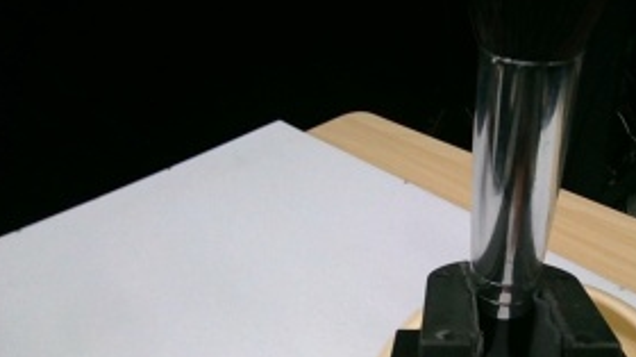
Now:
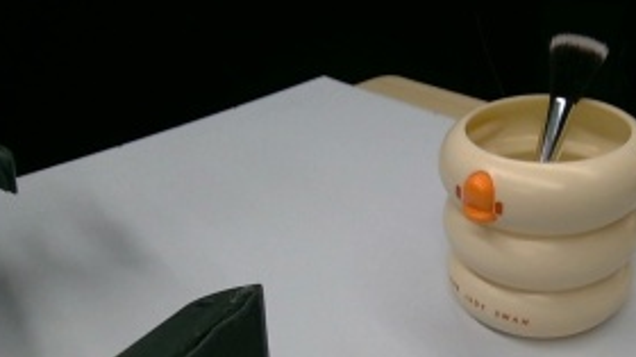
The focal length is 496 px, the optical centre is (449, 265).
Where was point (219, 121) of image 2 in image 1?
[145, 190]
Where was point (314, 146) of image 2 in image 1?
[251, 236]
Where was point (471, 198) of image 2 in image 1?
out of view
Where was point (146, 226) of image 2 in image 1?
out of view
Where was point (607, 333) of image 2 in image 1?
out of view
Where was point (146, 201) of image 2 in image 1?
[29, 327]
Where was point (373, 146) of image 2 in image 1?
[324, 237]
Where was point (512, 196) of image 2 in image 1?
out of view
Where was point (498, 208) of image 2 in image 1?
out of view
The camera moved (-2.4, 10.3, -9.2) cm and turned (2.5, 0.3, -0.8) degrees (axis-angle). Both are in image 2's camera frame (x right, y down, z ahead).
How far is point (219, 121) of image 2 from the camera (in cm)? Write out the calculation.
Same point in image 1: (145, 190)
Lens distortion: small
Without the rotation = (145, 190) rotated by (-2.5, -0.3, 0.8) degrees = (144, 208)
Parallax in y = 208 - 121 = 87 px
Pixels from centre = 208 - 265 = -57 px
Depth = (focal length * move down - pixels from centre * move ahead) / parallax = (496 * 10.3 - (-57) * (-9.2)) / 87 = (5108.8 - 524.4) / 87 = 4584.4 / 87 = 52.7 cm
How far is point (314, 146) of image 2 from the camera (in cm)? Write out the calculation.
Same point in image 1: (251, 236)
Lens distortion: small
Without the rotation = (251, 236) rotated by (-2.5, -0.3, 0.8) degrees = (249, 255)
Parallax in y = 255 - 146 = 109 px
Pixels from centre = 255 - 265 = -10 px
Depth = (focal length * move down - pixels from centre * move ahead) / parallax = (496 * 10.3 - (-10) * (-9.2)) / 109 = (5108.8 - 92) / 109 = 5016.8 / 109 = 46.0 cm
